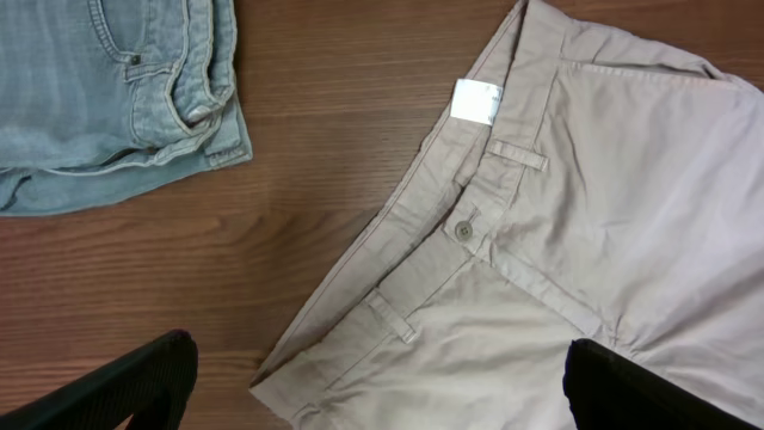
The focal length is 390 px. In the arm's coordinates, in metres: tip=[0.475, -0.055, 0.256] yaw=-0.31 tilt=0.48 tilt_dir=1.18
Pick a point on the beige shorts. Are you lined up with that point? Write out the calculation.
Beige shorts: pixel (566, 228)
Where the gripper would land: (371, 259)
Offset right in the image: about 0.183 m
Offset up in the image: about 0.030 m
Image right, in the arm's axes = (cos(yaw), sin(yaw)) = (cos(-0.31), sin(-0.31)) = (0.952, -0.305)
Image up, in the arm's axes = (-sin(yaw), cos(yaw)) = (0.305, 0.952)
Move = offset right * image right + offset up * image up = 0.183 * (0.952, -0.305) + 0.030 * (0.305, 0.952) = (0.183, -0.027) m
Target = tip + move = (0.475, -0.055) + (0.183, -0.027) = (0.658, -0.082) m
Distance to move = sqrt(0.183^2 + (-0.027)^2) = 0.185 m
Lined up (within 0.02 m)? 0.185 >= 0.02, so no
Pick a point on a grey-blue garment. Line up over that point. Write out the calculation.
Grey-blue garment: pixel (123, 121)
Where the gripper would land: (371, 259)
Offset right in the image: about -0.191 m
Offset up in the image: about 0.110 m
Image right, in the arm's axes = (cos(yaw), sin(yaw)) = (cos(-0.31), sin(-0.31)) = (0.952, -0.305)
Image up, in the arm's axes = (-sin(yaw), cos(yaw)) = (0.305, 0.952)
Move = offset right * image right + offset up * image up = -0.191 * (0.952, -0.305) + 0.110 * (0.305, 0.952) = (-0.148, 0.163) m
Target = tip + move = (0.475, -0.055) + (-0.148, 0.163) = (0.327, 0.108) m
Distance to move = sqrt((-0.148)^2 + 0.163^2) = 0.220 m
Lined up before the move (within 0.02 m)? 0.220 >= 0.02, so no
